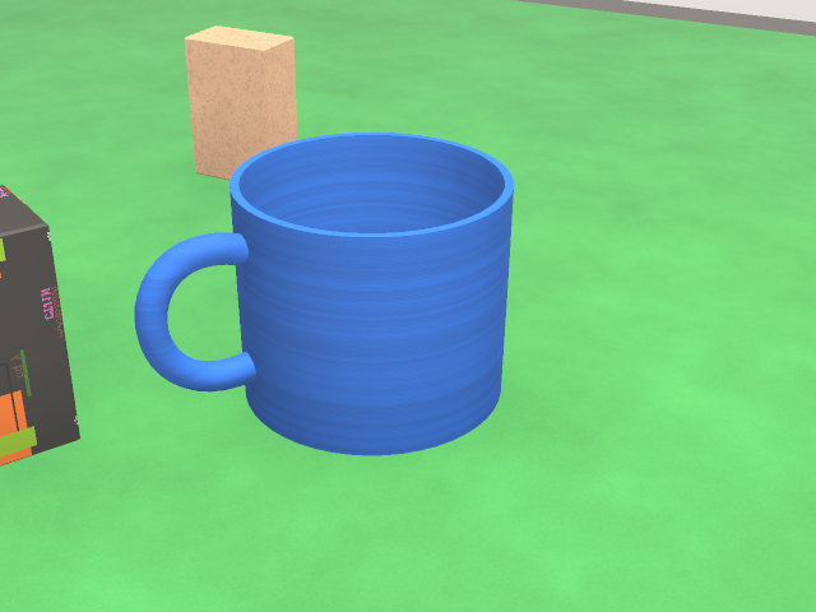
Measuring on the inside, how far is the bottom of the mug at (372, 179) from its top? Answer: 71 mm
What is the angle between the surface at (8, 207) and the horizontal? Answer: 0°
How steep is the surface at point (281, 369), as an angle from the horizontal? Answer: 89°
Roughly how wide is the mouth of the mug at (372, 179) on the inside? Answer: 85 mm
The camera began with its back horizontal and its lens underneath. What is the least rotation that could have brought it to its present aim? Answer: 62°
